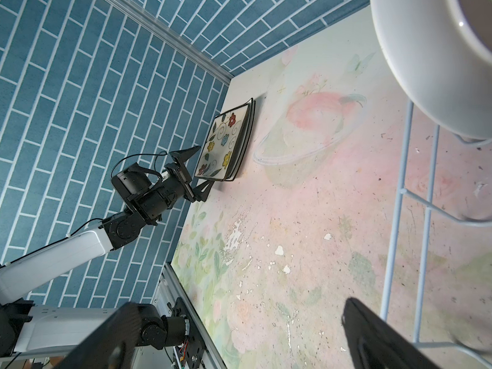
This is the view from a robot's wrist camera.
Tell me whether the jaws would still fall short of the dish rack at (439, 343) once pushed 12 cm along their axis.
No.
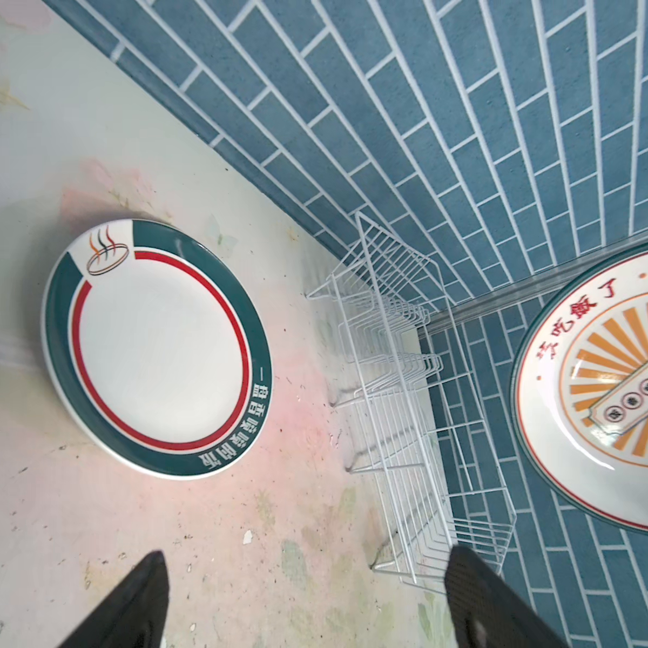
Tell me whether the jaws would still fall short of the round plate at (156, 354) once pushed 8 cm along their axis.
Yes.
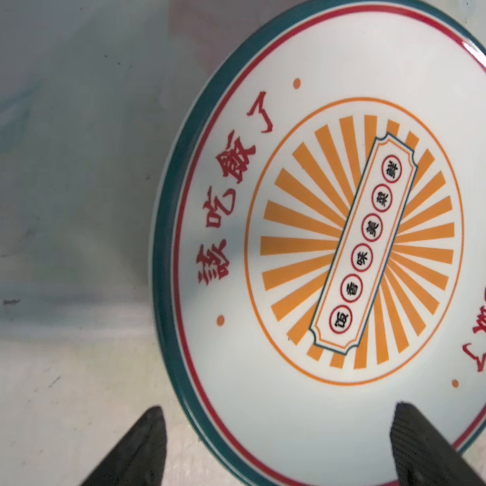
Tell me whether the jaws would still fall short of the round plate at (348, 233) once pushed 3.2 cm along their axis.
Yes.
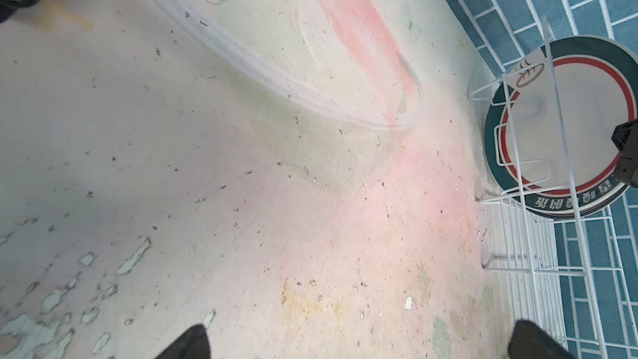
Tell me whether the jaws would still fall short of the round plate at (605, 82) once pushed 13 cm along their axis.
Yes.
